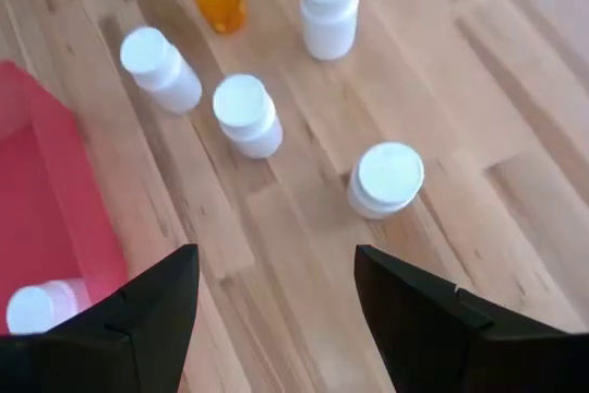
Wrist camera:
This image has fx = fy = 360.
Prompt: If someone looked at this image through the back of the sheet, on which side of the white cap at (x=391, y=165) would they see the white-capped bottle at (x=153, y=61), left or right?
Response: right

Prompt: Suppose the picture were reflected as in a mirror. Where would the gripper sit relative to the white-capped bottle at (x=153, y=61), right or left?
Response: left

